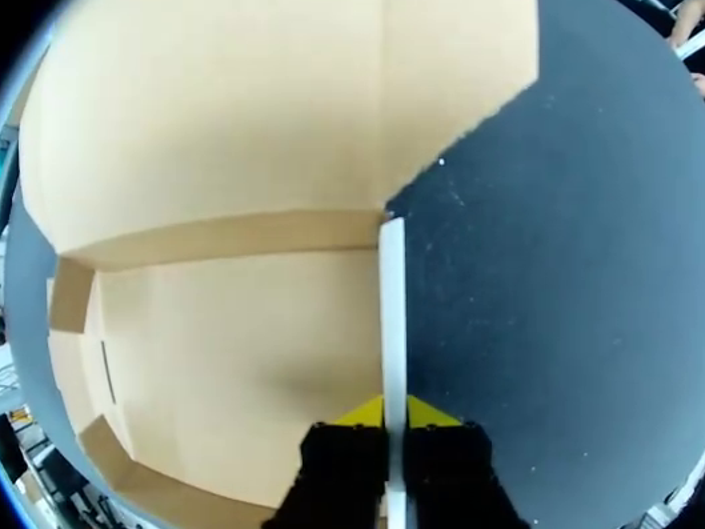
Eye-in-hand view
the upright end wall at column 391, row 309 range from camera ... 7.2 cm
the spot at pixel column 229, row 429 z-depth ... 10.9 cm
estimated depth of the spot at pixel column 529, row 368 ... 10.2 cm
measured distance the spot at pixel column 496, row 184 to the spot at pixel column 296, row 363 ... 11.5 cm
distance from camera to the spot at pixel column 496, row 184 ... 10.9 cm
Distance (the spot at pixel column 181, row 379, the upright end wall at column 391, row 309) ... 11.5 cm
